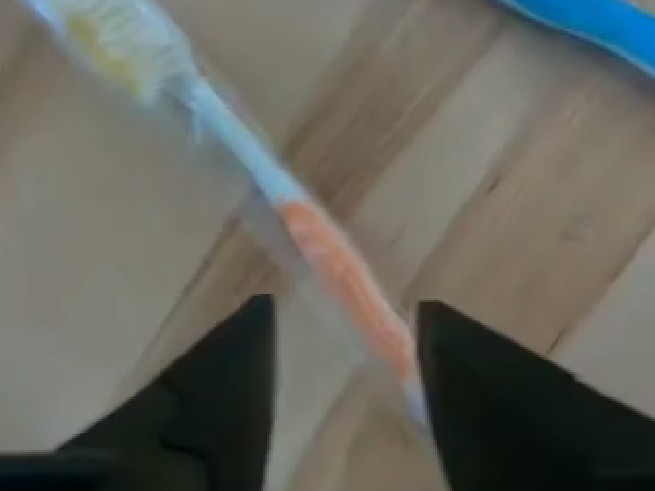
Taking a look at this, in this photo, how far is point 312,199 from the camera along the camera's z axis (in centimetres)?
13.8

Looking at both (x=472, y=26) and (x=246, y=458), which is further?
(x=472, y=26)

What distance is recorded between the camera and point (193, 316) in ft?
0.467

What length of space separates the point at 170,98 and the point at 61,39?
0.080ft

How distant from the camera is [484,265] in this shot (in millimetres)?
147

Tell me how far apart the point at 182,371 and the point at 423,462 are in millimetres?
101

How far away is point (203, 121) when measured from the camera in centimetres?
12.9

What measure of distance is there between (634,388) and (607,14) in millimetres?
90

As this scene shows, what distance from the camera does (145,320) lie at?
0.463 ft

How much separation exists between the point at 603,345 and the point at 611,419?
9.8cm

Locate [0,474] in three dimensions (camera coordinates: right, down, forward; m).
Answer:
(-0.018, 0.013, 0.035)

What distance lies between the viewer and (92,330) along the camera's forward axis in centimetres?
14.1

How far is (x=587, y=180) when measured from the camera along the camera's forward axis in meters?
0.144

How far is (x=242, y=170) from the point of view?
0.134 metres

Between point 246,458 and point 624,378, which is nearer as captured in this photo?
point 246,458

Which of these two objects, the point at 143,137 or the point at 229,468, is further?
the point at 143,137

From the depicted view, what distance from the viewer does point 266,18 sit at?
12.5 cm

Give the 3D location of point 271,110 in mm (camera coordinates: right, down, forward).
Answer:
(-12, -28, 130)

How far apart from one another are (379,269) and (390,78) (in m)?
0.042

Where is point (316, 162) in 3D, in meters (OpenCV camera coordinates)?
(-0.003, -0.018, 0.135)

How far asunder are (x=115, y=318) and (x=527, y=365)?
0.093 m
